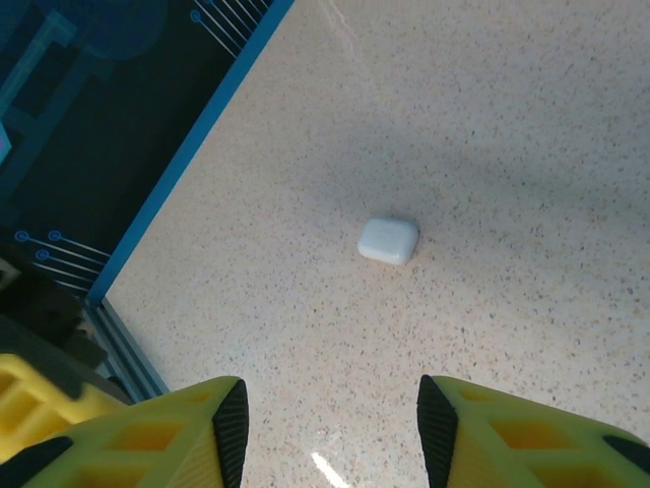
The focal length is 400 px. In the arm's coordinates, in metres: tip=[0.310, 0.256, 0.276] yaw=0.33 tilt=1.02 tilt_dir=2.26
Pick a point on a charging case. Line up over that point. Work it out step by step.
Charging case: pixel (388, 241)
Spot straight below the gripper: (508, 428)
Offset right in the picture ≈ -0.074 m
Offset up in the picture ≈ 0.170 m
Picture right, in the arm's axes = (cos(yaw), sin(yaw)) = (cos(0.33), sin(0.33)) = (0.946, 0.324)
Picture up, in the arm's axes = (-sin(yaw), cos(yaw)) = (-0.324, 0.946)
Move = offset right × picture right + offset up × picture up = -0.074 × (0.946, 0.324) + 0.170 × (-0.324, 0.946) = (-0.125, 0.137) m
New position = tip + move = (0.310, 0.256) + (-0.125, 0.137) = (0.185, 0.393) m
Distance to move = √((-0.125)² + 0.137²) = 0.185 m
Lined up before the move (within 0.02 m)? 0.185 ≥ 0.02, so no
